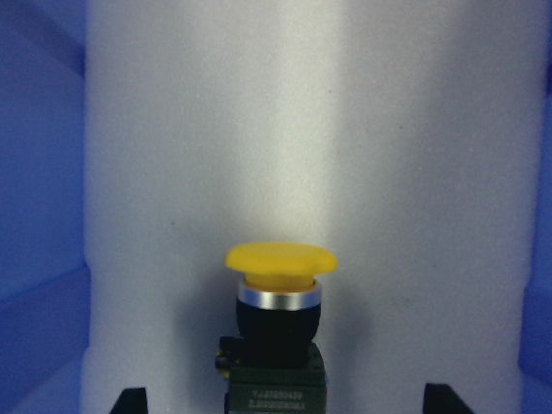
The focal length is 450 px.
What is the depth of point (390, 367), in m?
0.180
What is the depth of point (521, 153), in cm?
17.3
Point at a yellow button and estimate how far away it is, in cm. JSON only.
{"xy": [277, 267], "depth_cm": 14.5}
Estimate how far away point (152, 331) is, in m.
0.179
